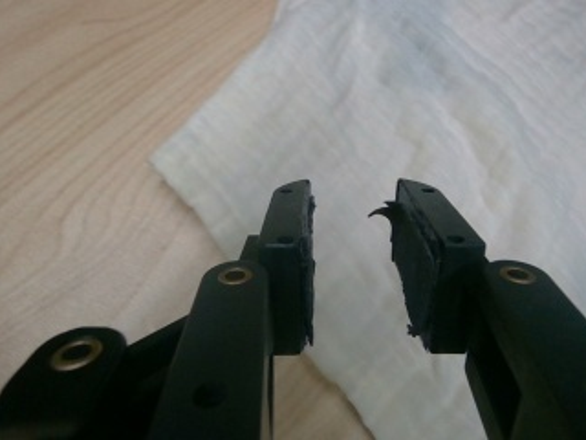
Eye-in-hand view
real distance the point at (206, 143) to the point at (513, 233) (inches): 5.0
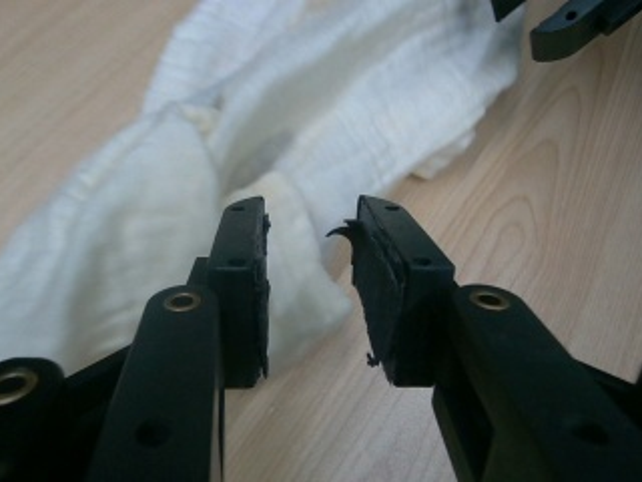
real distance the point at (442, 223) to the point at (342, 446) (inches): 3.6
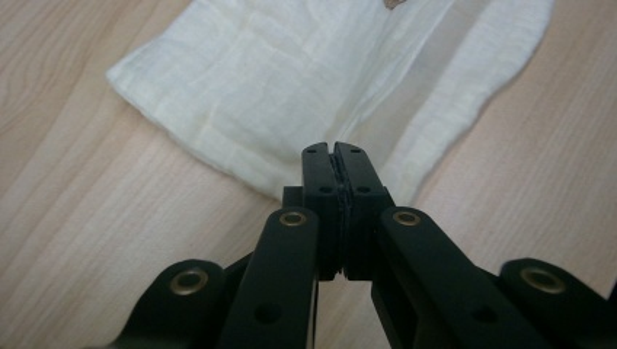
real distance the point at (427, 98) to the point at (371, 240) (inches): 3.8
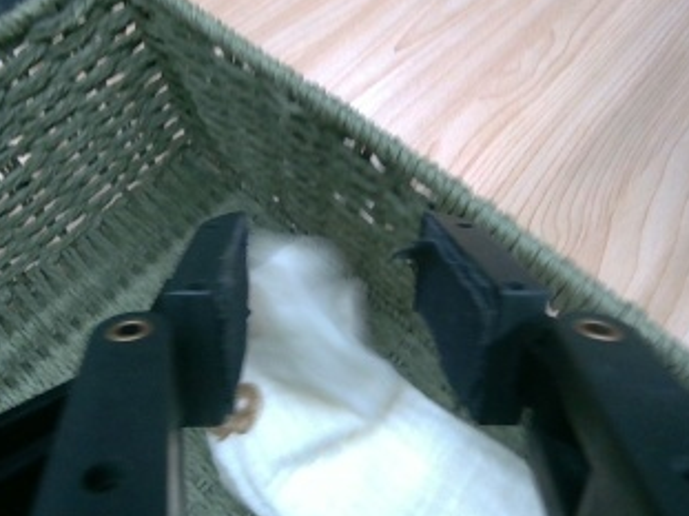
real distance the point at (355, 114) to the point at (603, 156) (inches): 8.1
